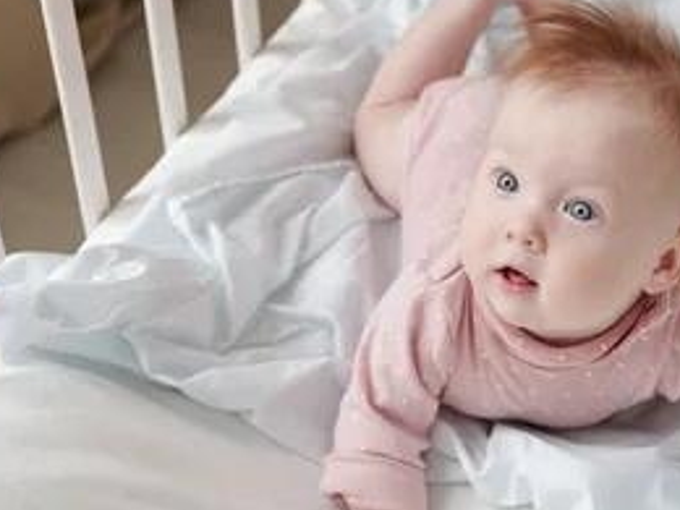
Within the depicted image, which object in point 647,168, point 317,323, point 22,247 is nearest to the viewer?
point 647,168

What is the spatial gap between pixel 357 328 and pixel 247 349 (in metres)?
0.08

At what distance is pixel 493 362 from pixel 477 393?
0.03 metres

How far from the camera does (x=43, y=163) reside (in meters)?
1.64

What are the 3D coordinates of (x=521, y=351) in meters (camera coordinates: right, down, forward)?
(0.11, 0.06, 0.91)

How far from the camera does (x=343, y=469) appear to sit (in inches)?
35.3

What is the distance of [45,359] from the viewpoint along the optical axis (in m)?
0.94

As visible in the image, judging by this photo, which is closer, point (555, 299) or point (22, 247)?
point (555, 299)

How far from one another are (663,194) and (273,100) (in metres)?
0.42

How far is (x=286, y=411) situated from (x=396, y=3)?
0.47 meters

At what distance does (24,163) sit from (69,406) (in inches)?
30.6

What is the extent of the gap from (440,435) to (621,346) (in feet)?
0.42

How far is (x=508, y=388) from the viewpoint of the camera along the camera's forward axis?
928 mm

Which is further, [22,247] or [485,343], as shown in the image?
[22,247]

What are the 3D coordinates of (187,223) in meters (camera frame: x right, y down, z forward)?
(-0.11, -0.02, 1.05)

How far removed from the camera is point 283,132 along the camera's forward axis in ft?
3.76

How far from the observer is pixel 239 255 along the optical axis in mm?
1024

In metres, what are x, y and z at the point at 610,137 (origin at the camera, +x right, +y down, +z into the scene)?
(0.15, -0.07, 0.83)

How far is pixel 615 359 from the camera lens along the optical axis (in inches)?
35.8

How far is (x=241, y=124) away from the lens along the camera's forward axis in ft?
3.77

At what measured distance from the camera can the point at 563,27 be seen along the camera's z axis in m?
0.87

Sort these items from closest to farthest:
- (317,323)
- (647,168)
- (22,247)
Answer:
1. (647,168)
2. (317,323)
3. (22,247)
